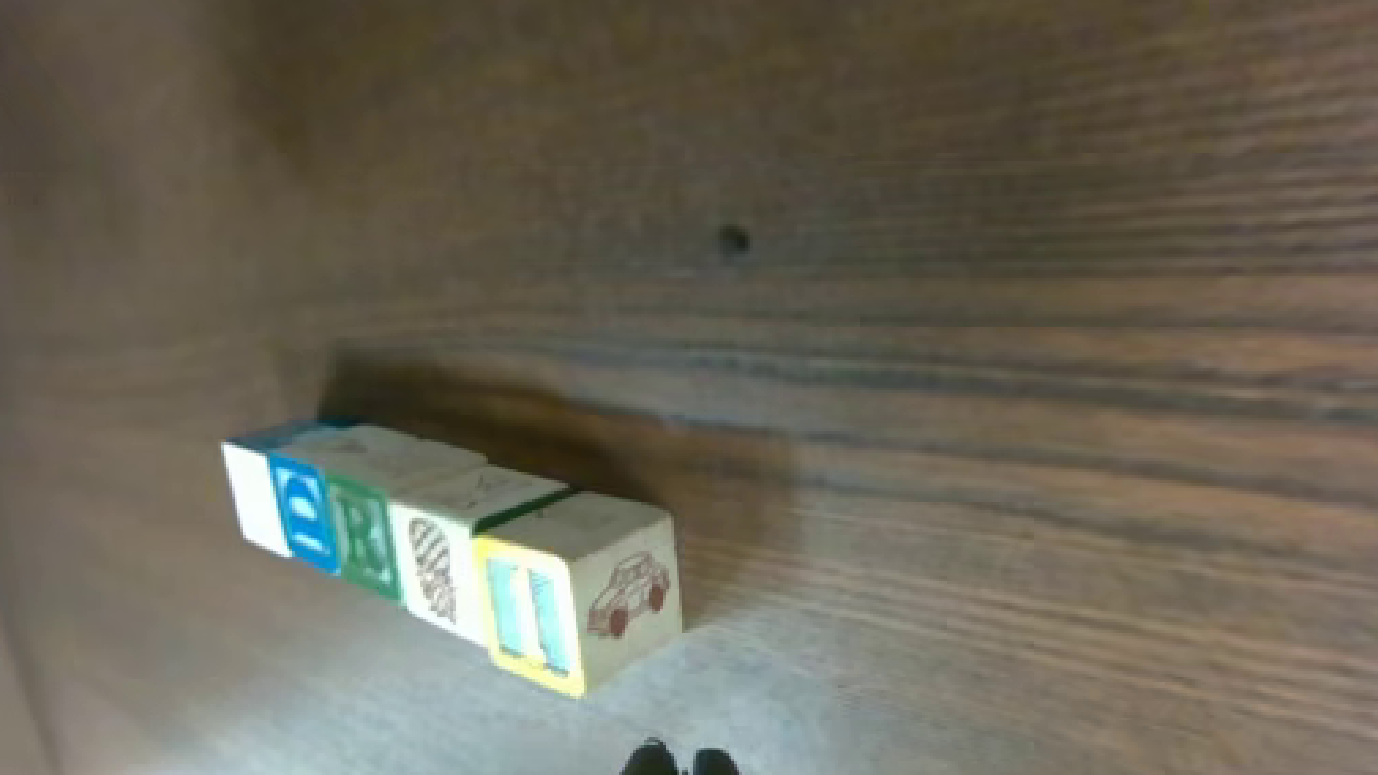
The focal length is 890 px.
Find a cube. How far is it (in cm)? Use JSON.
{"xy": [579, 563], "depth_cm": 16.6}
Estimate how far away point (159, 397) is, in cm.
36.5
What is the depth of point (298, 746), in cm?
36.9
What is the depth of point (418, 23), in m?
0.20
